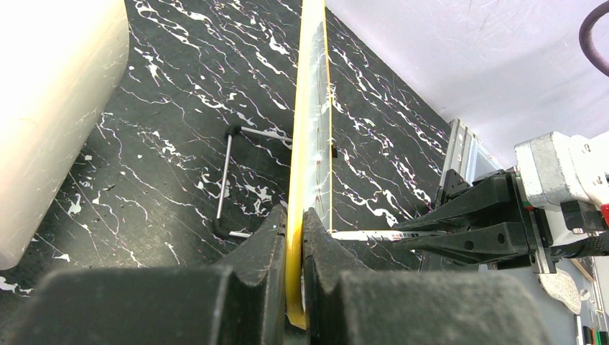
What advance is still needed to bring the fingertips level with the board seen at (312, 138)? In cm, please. That'd be 2.8 cm.
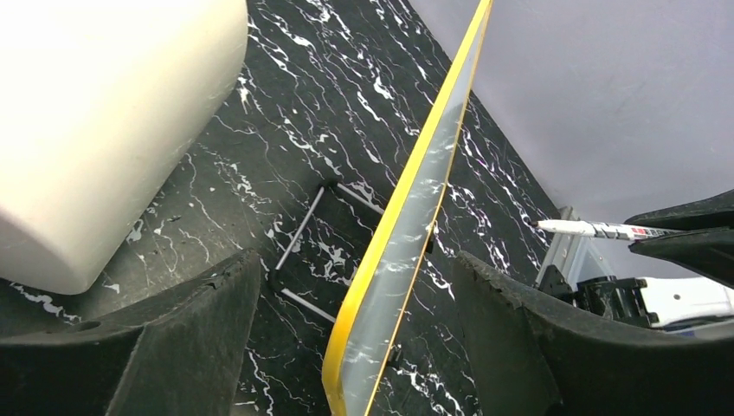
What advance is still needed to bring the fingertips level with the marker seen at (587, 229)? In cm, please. That'd be 5.9 cm.
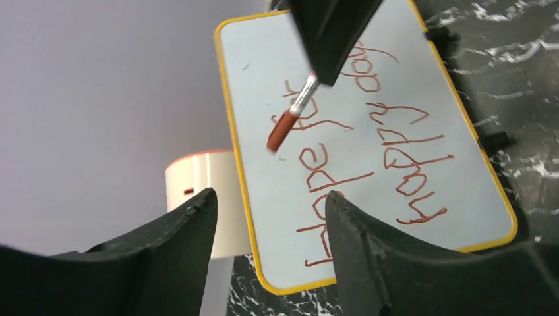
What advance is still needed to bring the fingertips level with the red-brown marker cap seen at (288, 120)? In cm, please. That'd be 9.0 cm.
